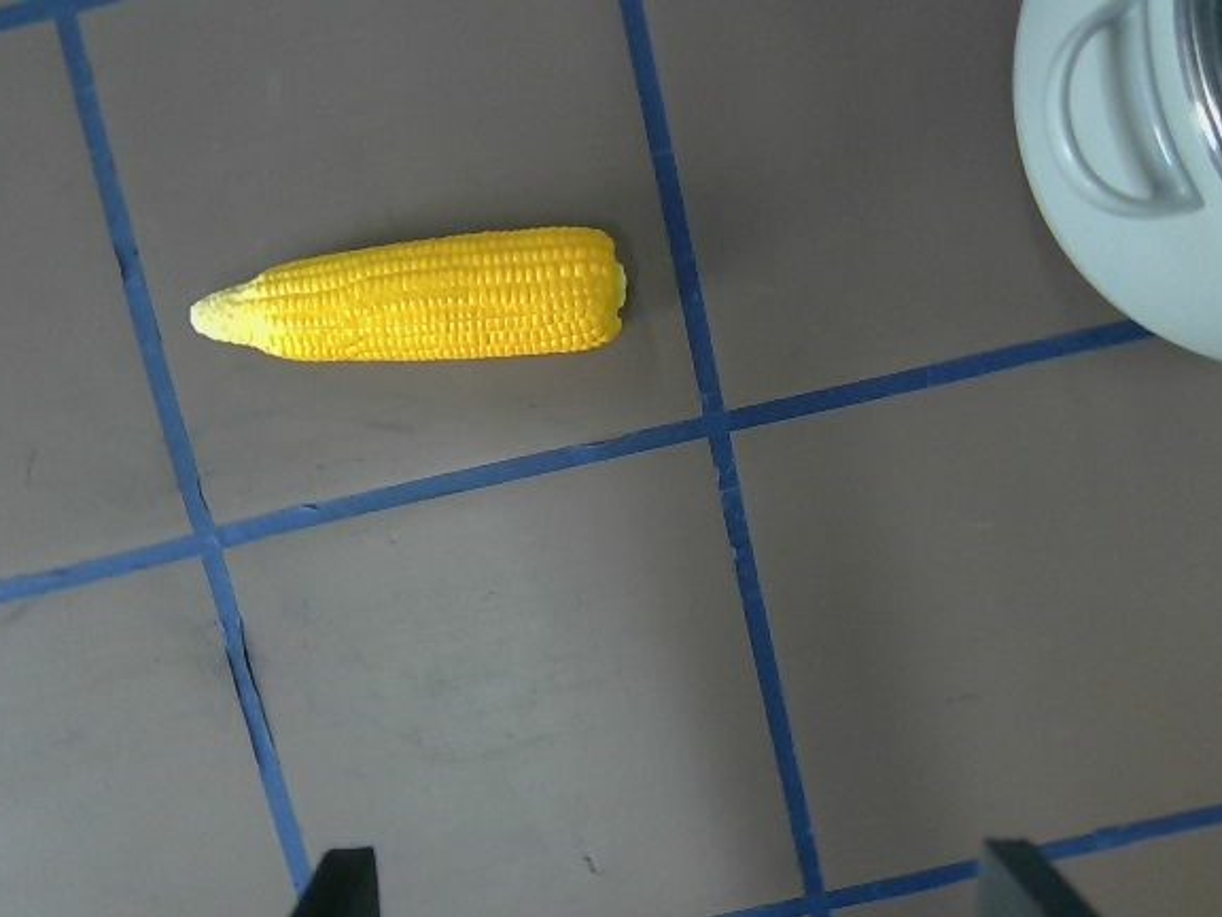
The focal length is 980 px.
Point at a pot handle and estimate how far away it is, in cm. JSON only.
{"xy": [1174, 196], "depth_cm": 31.7}
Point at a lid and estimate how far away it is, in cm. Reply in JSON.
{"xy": [1220, 30], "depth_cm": 30.1}
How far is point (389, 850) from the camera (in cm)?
47.2
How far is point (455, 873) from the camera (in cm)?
47.4
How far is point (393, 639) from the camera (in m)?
0.458
